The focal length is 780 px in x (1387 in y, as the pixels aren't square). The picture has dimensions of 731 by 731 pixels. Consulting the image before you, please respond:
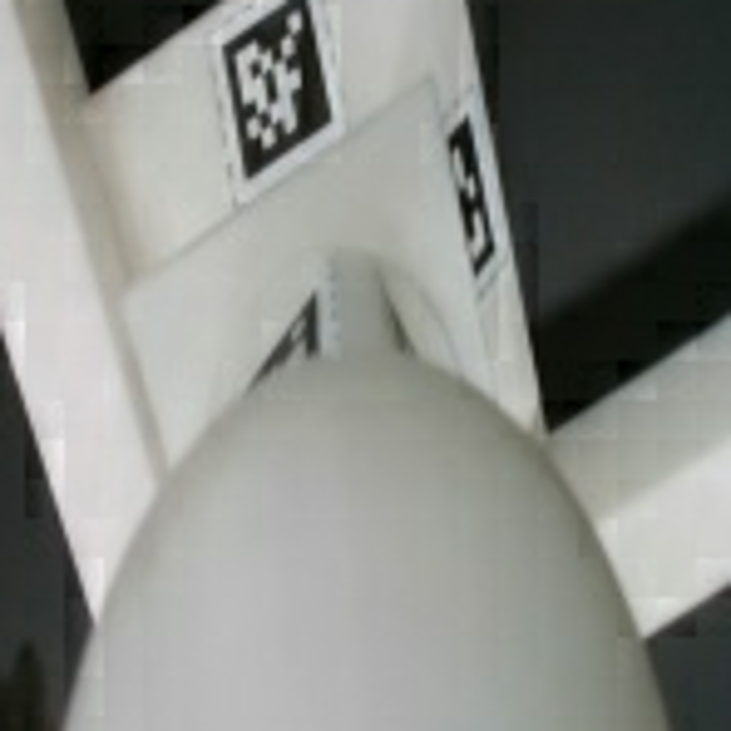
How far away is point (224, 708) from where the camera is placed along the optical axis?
59 millimetres

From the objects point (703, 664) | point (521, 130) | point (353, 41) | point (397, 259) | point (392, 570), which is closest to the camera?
point (392, 570)

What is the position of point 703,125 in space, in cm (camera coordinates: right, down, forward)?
(8.3, -3.3, 19.3)

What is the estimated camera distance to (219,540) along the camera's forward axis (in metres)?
0.065

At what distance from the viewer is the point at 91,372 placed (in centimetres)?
16.5

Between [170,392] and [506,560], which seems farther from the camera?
[170,392]

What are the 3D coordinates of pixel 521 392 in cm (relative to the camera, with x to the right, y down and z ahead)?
(3.8, 0.4, 19.2)

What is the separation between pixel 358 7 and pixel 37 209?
0.071 metres

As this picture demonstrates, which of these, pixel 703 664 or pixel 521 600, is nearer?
pixel 521 600

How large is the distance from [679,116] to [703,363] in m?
0.035

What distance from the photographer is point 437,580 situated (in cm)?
6.3

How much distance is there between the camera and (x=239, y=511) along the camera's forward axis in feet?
0.215

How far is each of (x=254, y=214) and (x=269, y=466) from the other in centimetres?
6.4

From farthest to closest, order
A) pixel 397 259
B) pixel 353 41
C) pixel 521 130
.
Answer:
pixel 521 130 > pixel 353 41 > pixel 397 259

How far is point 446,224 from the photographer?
0.426ft

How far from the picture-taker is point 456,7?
17.6cm

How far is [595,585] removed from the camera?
71mm

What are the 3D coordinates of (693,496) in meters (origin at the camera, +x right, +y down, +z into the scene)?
(0.073, 0.016, 0.178)

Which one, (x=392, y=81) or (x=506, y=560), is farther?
(x=392, y=81)

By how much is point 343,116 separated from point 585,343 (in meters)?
0.076

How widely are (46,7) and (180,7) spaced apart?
0.095 feet

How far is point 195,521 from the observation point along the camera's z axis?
0.067m

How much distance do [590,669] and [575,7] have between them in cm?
13.8
